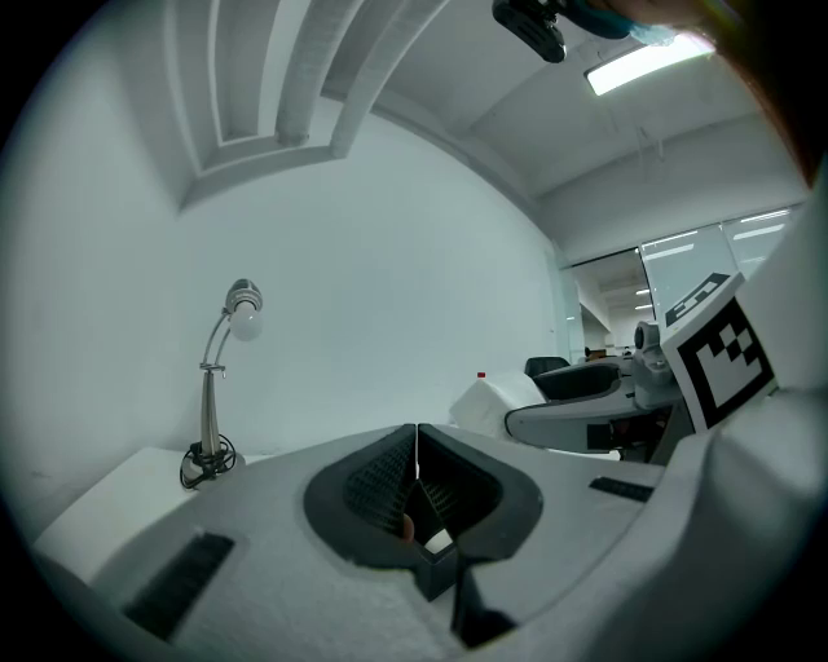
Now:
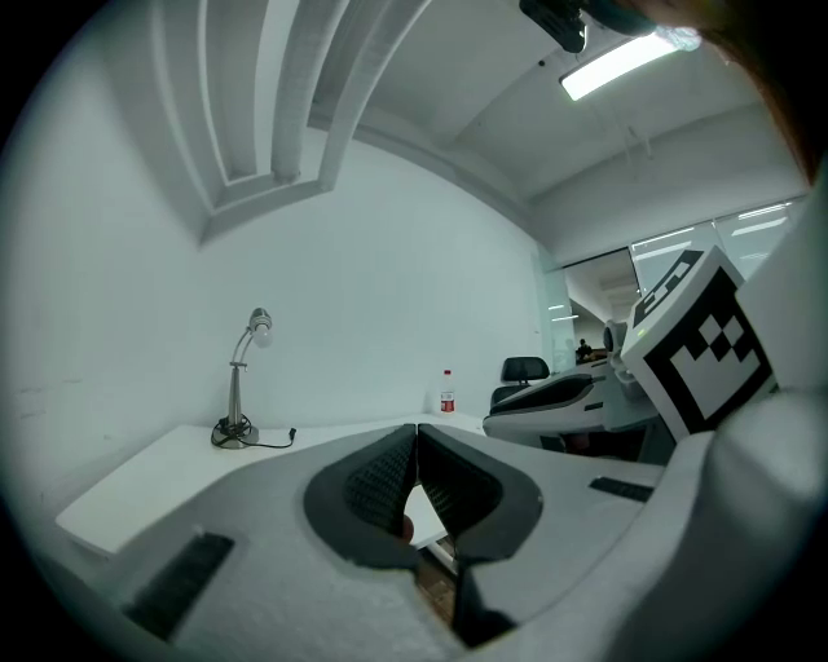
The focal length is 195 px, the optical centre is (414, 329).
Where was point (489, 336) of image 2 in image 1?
[513, 334]
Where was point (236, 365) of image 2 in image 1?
[209, 368]
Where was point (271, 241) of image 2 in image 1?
[267, 206]
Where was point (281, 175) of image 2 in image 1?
[286, 136]
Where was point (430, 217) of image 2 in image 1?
[452, 200]
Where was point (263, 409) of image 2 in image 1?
[245, 427]
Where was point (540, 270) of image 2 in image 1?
[554, 267]
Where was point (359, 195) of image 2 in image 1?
[375, 166]
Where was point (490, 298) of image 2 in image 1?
[513, 292]
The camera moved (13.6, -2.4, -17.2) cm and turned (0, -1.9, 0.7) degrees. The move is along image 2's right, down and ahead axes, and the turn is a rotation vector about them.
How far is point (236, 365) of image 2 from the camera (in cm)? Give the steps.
Match in image 1: (209, 368)
Lens distortion: too large to triangulate
Depth by eye ≈ 46.9 cm
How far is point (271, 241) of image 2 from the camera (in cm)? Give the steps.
Match in image 1: (267, 206)
Lens distortion: too large to triangulate
Depth by eye ≈ 68.3 cm
